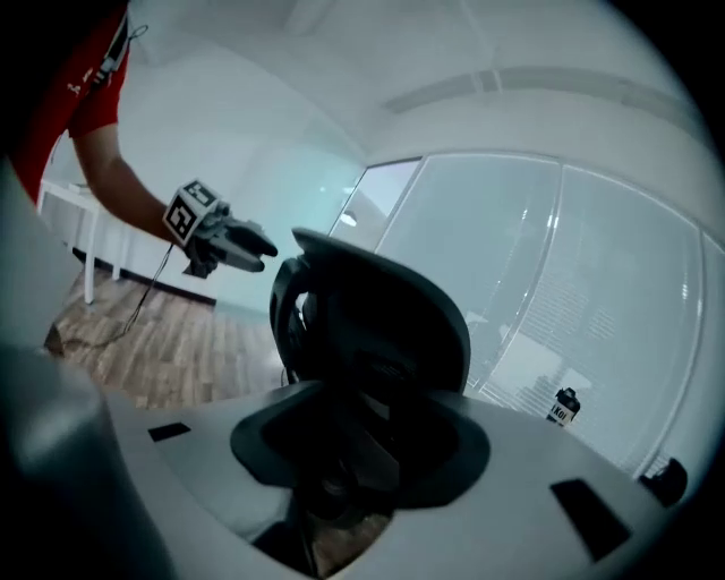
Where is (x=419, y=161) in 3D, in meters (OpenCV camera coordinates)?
(0.604, -1.361, 1.513)

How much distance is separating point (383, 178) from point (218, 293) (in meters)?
2.485

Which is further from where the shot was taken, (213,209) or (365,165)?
(365,165)

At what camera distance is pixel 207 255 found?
22.4 centimetres

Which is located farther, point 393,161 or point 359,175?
point 359,175

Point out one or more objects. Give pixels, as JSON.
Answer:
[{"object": "chair", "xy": [374, 329]}, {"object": "small bottle", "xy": [562, 404]}]

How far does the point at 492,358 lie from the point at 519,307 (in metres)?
0.302

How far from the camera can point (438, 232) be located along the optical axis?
1.164 m

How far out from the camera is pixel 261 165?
1440 millimetres

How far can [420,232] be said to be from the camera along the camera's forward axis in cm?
128.0

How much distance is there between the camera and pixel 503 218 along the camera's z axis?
0.849 metres

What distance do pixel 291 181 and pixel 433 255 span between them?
1.744m

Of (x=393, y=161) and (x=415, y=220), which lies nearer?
(x=415, y=220)

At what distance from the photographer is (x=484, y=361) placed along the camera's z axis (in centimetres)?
75.9

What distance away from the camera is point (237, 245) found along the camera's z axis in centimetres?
24.1

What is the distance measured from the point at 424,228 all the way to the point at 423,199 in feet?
1.014

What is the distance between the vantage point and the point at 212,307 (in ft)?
5.756

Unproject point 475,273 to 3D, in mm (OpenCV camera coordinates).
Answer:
(678, -99, 922)
